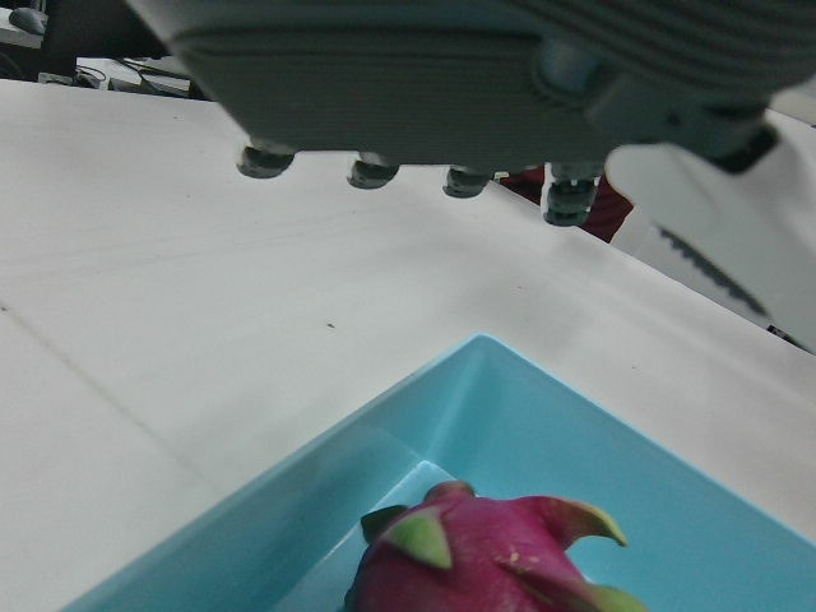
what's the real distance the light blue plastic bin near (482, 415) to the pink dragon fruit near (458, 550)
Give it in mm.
Close to 173 mm.
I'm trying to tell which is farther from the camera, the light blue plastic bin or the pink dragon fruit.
The light blue plastic bin is more distant.
